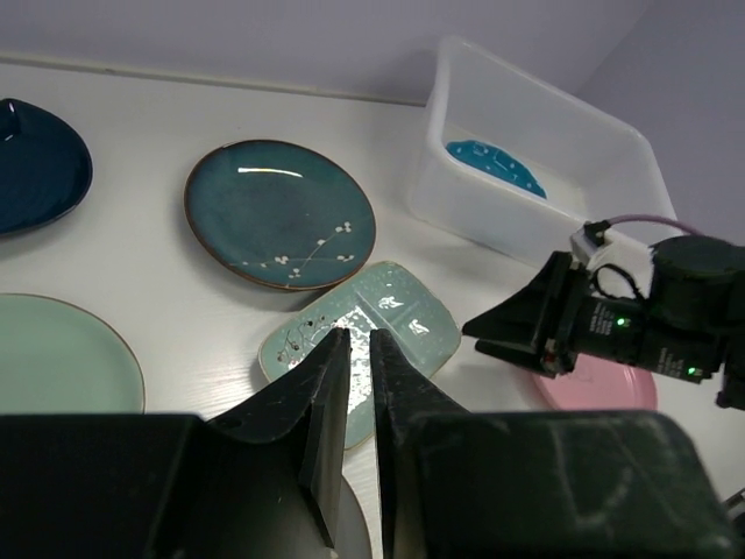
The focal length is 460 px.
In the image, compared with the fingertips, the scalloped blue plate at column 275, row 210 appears higher.
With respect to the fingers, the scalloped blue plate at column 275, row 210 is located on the left.
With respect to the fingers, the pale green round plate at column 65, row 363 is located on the left.
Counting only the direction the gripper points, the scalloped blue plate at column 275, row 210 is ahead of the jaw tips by 312 millimeters.
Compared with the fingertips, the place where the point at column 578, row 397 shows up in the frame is lower.
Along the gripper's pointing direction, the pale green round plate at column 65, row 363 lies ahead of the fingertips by 97 millimeters.
